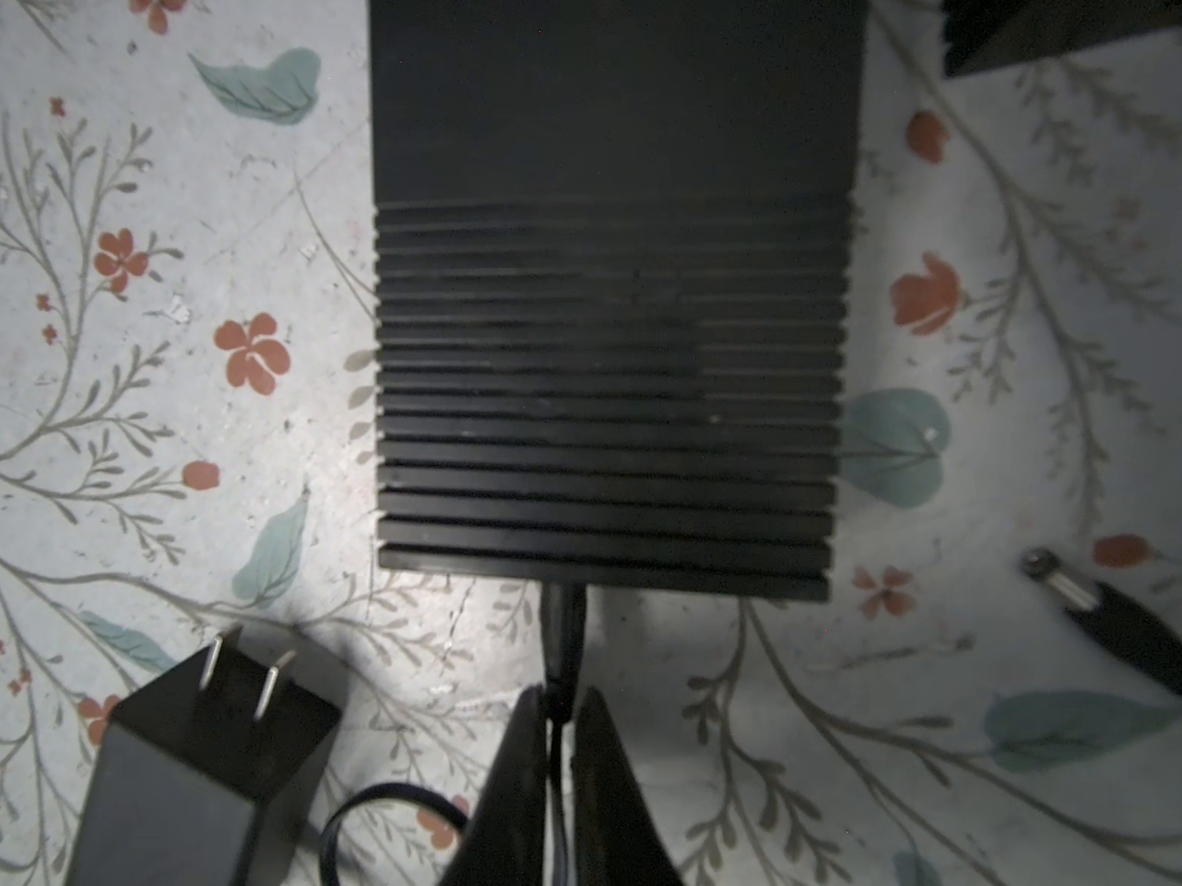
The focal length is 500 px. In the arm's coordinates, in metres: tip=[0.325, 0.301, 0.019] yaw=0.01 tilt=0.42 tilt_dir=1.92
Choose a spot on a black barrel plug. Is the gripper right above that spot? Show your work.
Black barrel plug: pixel (562, 622)
Spot straight below the gripper: (556, 711)
Error right in the image ≈ 0.002 m
Error up in the image ≈ 0.018 m
Image right, in the arm's axes = (cos(yaw), sin(yaw)) = (cos(0.01), sin(0.01)) = (1.000, 0.010)
Image up, in the arm's axes = (-sin(yaw), cos(yaw)) = (-0.010, 1.000)
Move = error right × image right + error up × image up = 0.002 × (1.000, 0.010) + 0.018 × (-0.010, 1.000) = (0.002, 0.018) m
Target = tip + move = (0.325, 0.301) + (0.002, 0.018) = (0.327, 0.319) m
Length of the move = √(0.002² + 0.018²) = 0.018 m
Lined up (within 0.02 m)? 0.018 < 0.02, so yes
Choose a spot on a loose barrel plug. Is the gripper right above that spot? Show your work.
Loose barrel plug: pixel (1105, 607)
Spot straight below the gripper: (556, 711)
Error right in the image ≈ 0.091 m
Error up in the image ≈ 0.024 m
Image right, in the arm's axes = (cos(yaw), sin(yaw)) = (cos(0.01), sin(0.01)) = (1.000, 0.010)
Image up, in the arm's axes = (-sin(yaw), cos(yaw)) = (-0.010, 1.000)
Move = error right × image right + error up × image up = 0.091 × (1.000, 0.010) + 0.024 × (-0.010, 1.000) = (0.091, 0.025) m
Target = tip + move = (0.325, 0.301) + (0.091, 0.025) = (0.416, 0.326) m
Length of the move = √(0.091² + 0.025²) = 0.094 m
Lined up (within 0.02 m)? 0.094 ≥ 0.02, so no
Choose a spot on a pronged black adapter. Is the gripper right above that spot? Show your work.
Pronged black adapter: pixel (200, 766)
Spot straight below the gripper: (556, 711)
Error right in the image ≈ -0.061 m
Error up in the image ≈ -0.004 m
Image right, in the arm's axes = (cos(yaw), sin(yaw)) = (cos(0.01), sin(0.01)) = (1.000, 0.010)
Image up, in the arm's axes = (-sin(yaw), cos(yaw)) = (-0.010, 1.000)
Move = error right × image right + error up × image up = -0.061 × (1.000, 0.010) + (-0.004) × (-0.010, 1.000) = (-0.061, -0.005) m
Target = tip + move = (0.325, 0.301) + (-0.061, -0.005) = (0.264, 0.296) m
Length of the move = √((-0.061)² + (-0.005)²) = 0.061 m
Lined up (within 0.02 m)? 0.061 ≥ 0.02, so no
